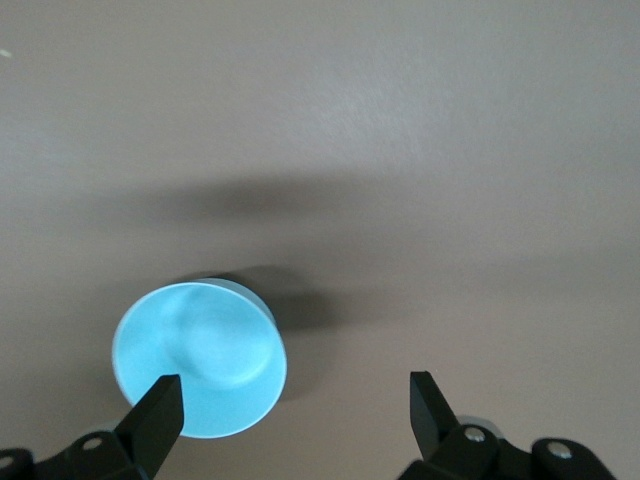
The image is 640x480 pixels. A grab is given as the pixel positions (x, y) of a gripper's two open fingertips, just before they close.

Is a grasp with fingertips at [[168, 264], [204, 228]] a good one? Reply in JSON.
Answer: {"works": false, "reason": "finger_hits_object"}

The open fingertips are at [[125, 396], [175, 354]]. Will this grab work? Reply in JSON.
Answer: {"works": true}

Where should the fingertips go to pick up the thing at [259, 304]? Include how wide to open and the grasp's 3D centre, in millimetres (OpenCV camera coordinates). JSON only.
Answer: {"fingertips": [[101, 332], [175, 360]], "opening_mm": 59, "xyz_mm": [-140, 80, 294]}

